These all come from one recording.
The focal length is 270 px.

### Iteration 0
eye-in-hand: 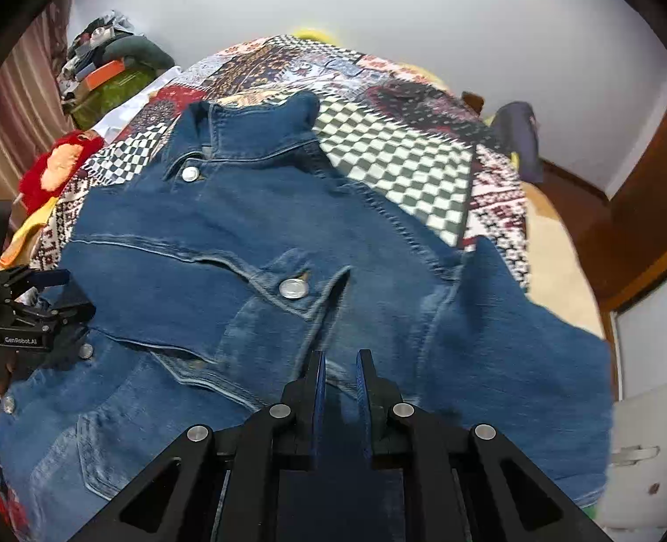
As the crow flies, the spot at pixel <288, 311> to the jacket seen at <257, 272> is 40 millimeters.

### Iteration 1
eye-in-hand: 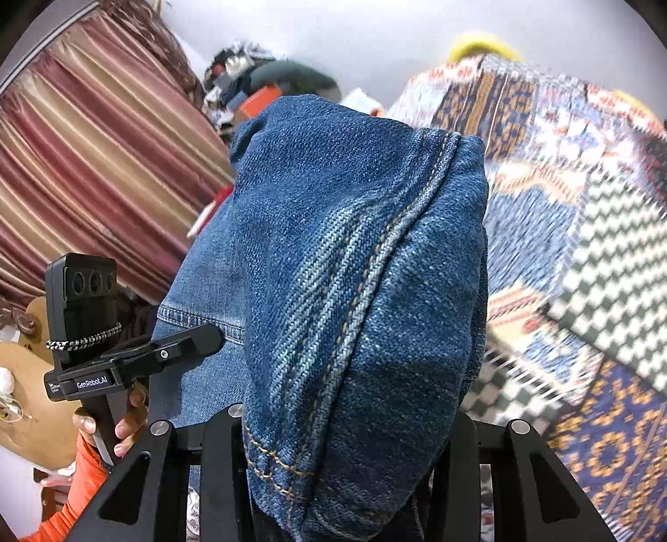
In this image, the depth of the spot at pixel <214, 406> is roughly 131 millimeters.
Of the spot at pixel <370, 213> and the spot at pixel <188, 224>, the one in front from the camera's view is the spot at pixel <370, 213>.
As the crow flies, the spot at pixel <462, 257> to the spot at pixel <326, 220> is 35 millimeters.
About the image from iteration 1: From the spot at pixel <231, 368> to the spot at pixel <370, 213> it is 120 millimeters.
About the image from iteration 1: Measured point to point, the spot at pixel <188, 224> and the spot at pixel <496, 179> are 1657 millimeters apart.
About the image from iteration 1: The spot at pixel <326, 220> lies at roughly 65 millimeters from the camera.
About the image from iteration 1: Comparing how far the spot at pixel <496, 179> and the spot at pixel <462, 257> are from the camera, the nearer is the spot at pixel <462, 257>.
